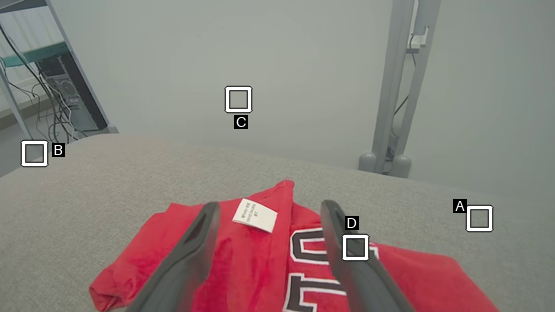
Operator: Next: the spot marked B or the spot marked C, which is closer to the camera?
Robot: The spot marked C, I think.
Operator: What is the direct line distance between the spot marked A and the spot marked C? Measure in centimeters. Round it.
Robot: Just about 58 centimetres.
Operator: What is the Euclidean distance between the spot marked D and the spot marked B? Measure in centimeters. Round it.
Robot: Just about 196 centimetres.
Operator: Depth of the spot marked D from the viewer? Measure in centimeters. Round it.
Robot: Around 8 centimetres.
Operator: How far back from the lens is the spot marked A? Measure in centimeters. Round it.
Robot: I'd say 26 centimetres.
